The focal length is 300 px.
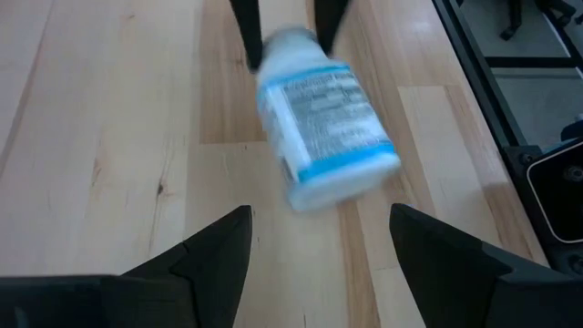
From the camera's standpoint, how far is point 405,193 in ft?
0.52

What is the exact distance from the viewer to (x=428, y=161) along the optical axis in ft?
0.56

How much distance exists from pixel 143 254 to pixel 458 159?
0.576 ft

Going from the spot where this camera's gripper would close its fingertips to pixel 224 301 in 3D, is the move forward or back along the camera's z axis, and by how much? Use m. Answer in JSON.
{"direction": "back", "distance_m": 0.033}

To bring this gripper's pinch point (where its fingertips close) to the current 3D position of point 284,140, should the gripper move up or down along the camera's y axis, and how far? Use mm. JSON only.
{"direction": "up", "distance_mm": 31}

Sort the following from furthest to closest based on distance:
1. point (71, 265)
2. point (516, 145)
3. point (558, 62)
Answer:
1. point (558, 62)
2. point (516, 145)
3. point (71, 265)

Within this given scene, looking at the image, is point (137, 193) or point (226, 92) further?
point (226, 92)

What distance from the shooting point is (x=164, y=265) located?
6.3 centimetres

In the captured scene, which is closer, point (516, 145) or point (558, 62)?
point (516, 145)

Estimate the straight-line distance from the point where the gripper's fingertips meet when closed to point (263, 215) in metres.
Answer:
0.04

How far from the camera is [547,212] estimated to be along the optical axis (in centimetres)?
15.0

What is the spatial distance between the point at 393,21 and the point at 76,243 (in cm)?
24.2

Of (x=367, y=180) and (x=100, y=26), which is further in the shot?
(x=100, y=26)

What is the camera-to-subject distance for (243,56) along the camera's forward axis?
190mm

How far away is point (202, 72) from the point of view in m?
0.18

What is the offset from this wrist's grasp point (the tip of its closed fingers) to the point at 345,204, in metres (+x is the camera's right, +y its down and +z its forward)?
(0.017, 0.000, 0.044)

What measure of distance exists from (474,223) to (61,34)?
0.879 ft

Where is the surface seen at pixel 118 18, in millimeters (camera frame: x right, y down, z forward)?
(-116, -98, 193)

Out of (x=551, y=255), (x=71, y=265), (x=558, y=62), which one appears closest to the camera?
(x=71, y=265)

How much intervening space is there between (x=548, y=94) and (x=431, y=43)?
1.45 metres

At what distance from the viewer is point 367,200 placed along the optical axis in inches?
6.13

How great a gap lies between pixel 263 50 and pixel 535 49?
174.3 centimetres

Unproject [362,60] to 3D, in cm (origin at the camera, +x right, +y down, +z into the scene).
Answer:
(4.6, -7.2, 19.9)

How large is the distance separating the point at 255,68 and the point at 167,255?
109 millimetres

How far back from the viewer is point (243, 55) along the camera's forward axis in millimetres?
190

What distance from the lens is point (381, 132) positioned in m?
0.13

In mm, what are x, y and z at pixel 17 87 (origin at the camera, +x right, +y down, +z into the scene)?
(-154, -44, 163)
